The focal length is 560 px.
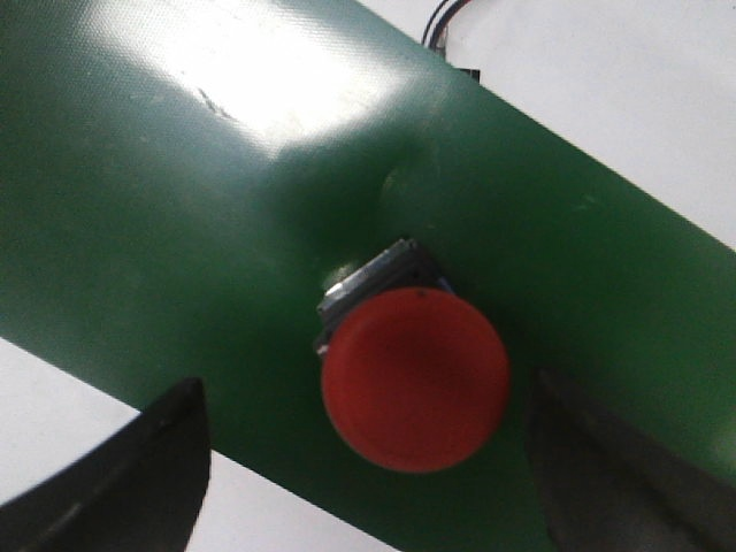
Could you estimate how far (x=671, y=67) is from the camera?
24.7cm

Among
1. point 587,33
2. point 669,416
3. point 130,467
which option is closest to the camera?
point 130,467

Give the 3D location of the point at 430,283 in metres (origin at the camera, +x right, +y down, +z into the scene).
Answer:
(0.021, 0.007, 0.178)

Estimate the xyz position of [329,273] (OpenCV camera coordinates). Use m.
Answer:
(-0.011, 0.003, 0.183)

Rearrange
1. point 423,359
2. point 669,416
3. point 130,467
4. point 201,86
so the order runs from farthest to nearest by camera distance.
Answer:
1. point 669,416
2. point 201,86
3. point 423,359
4. point 130,467

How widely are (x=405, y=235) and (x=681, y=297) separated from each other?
0.094 metres

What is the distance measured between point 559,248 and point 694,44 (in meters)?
0.135

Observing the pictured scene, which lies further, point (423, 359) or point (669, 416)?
point (669, 416)

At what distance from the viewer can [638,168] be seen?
252 mm

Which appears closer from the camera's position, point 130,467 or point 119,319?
point 130,467

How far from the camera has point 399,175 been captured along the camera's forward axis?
179mm

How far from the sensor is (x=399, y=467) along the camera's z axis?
0.130 m

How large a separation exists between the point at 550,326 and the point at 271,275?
9.3 centimetres

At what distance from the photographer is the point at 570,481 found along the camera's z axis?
0.311 feet

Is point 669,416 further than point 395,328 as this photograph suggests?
Yes

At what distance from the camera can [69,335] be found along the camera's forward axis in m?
0.182

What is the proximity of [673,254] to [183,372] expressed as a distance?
164 mm

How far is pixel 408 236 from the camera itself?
0.182 metres

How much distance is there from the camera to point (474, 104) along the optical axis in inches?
6.93

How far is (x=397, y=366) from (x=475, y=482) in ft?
0.299

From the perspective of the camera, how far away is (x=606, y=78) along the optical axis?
0.809 ft

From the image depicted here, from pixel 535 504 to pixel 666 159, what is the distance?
0.519 feet

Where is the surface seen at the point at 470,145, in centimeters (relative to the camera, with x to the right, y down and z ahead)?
(3.3, -3.7, 17.8)
